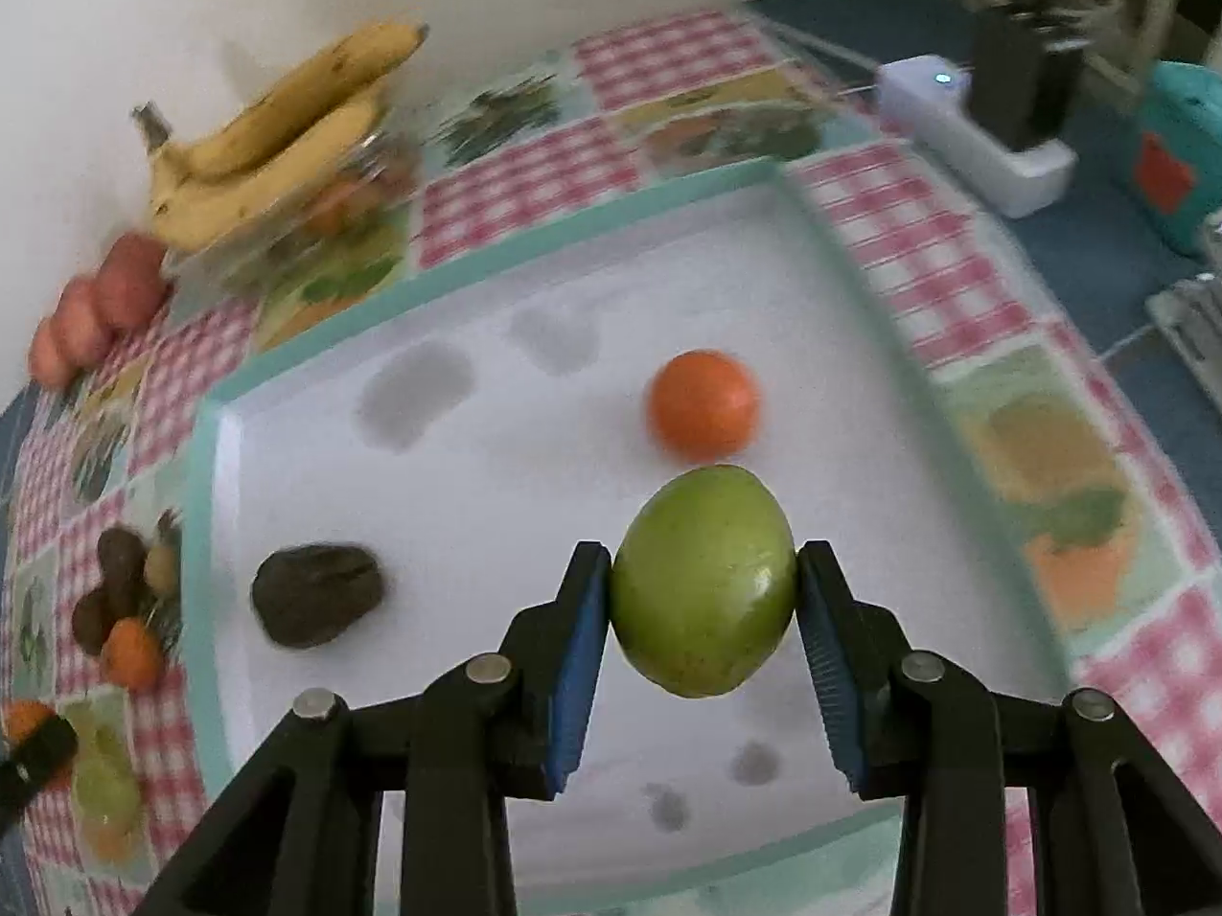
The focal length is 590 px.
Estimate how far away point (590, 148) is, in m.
0.303
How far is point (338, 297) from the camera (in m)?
0.267
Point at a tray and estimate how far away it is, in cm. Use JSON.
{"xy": [462, 429], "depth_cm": 21.4}
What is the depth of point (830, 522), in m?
0.182
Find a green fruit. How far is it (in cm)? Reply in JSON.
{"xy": [702, 585], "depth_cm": 9.9}
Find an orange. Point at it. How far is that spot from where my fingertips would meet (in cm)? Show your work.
Where the fingertips would meet: at (701, 569), depth ~ 12.9 cm
Orange: at (702, 400), depth ~ 17.5 cm
Forward = object depth - fingertip depth = 17.5 - 12.9 = 4.6 cm
Right of the fingertips ~ 0.0 cm
Down from the fingertips ~ -3.9 cm
Total distance = sqrt(forward**2 + right**2 + down**2) = sqrt(4.6**2 + 0.0**2 + (-3.9)**2) = 6.0 cm
